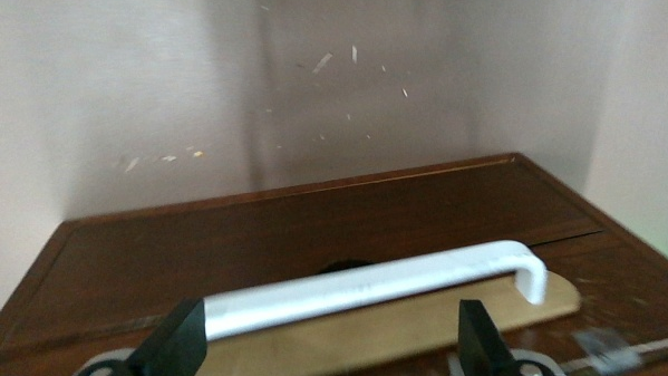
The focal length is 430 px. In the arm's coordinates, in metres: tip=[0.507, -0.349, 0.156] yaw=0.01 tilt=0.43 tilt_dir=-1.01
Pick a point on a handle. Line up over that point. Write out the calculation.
Handle: pixel (241, 310)
Where the gripper would land: (331, 309)
Offset right in the picture ≈ -0.033 m
Offset up in the picture ≈ 0.004 m
Picture right, in the arm's axes = (cos(yaw), sin(yaw)) = (cos(0.01), sin(0.01)) = (1.000, 0.010)
Picture up, in the arm's axes = (-sin(yaw), cos(yaw)) = (-0.010, 1.000)
Move = offset right × picture right + offset up × picture up = -0.033 × (1.000, 0.010) + 0.004 × (-0.010, 1.000) = (-0.033, 0.004) m
New position = tip + move = (0.507, -0.349) + (-0.033, 0.004) = (0.474, -0.345) m
Length of the move = √((-0.033)² + 0.004²) = 0.033 m
Lined up before the move (within 0.02 m)? 0.033 ≥ 0.02, so no
